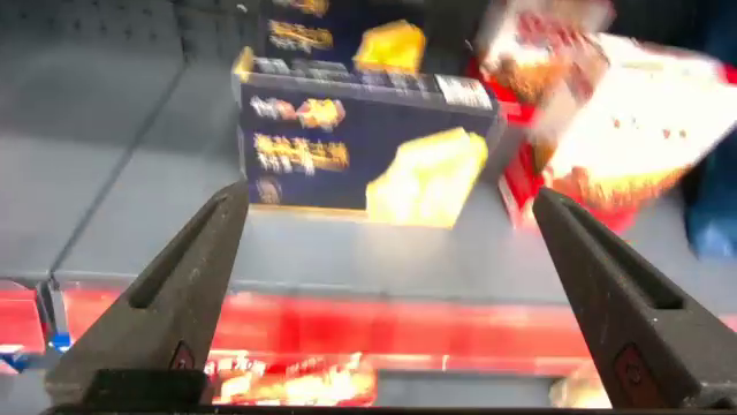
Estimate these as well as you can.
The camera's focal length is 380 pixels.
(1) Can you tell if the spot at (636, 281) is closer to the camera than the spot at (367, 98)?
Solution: Yep.
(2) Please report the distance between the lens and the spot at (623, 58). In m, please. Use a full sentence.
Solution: The image puts the spot at (623, 58) at a depth of 0.23 metres.
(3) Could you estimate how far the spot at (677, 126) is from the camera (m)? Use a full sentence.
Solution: The range from the camera to the spot at (677, 126) is 0.25 metres.
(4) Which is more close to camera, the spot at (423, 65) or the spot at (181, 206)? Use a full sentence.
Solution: Looking at the spot at (423, 65) and the spot at (181, 206), what sits nearer the lens is the spot at (181, 206).
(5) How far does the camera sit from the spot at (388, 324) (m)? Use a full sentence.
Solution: The z-distance from the camera to the spot at (388, 324) is 0.25 metres.
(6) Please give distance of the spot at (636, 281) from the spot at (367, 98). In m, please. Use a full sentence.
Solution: The straight-line distance between the spot at (636, 281) and the spot at (367, 98) is 0.17 metres.
